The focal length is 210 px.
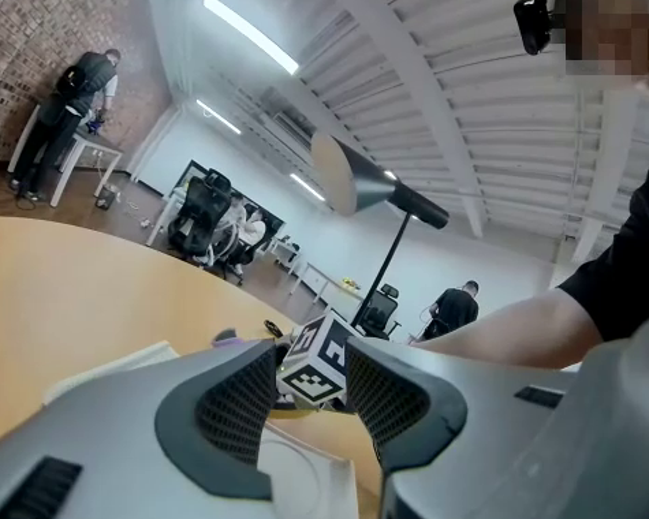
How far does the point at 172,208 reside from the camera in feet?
6.27

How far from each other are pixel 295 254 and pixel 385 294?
7.213 feet

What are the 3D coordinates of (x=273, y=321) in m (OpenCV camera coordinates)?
(-0.160, 0.203, 0.650)

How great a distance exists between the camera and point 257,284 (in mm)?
3239

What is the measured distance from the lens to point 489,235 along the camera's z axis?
3032mm

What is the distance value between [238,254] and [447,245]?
3.51 m

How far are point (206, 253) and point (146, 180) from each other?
12.343 ft

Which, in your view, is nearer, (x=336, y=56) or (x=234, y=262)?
(x=336, y=56)

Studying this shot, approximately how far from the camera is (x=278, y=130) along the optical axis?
128.78 inches

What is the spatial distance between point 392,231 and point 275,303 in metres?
2.73

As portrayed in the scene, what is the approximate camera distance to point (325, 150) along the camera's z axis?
11.69 inches

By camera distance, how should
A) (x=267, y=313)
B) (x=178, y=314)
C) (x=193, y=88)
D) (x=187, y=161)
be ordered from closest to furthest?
(x=178, y=314)
(x=267, y=313)
(x=193, y=88)
(x=187, y=161)

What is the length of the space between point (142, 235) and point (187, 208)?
3.178 ft

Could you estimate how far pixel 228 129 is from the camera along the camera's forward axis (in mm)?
3771

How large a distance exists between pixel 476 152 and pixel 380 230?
2581 millimetres

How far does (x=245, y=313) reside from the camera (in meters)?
0.58

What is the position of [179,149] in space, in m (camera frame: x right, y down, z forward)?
(-3.247, -2.398, 3.593)

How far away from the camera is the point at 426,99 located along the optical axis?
58.48 inches

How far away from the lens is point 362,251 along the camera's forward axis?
4.50 m

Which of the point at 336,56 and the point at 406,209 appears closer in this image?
the point at 406,209

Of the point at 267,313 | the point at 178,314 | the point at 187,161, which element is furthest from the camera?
the point at 187,161

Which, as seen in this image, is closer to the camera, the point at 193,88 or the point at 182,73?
the point at 182,73

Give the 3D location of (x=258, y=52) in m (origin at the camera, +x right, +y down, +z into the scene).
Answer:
(-0.832, -2.684, 1.827)
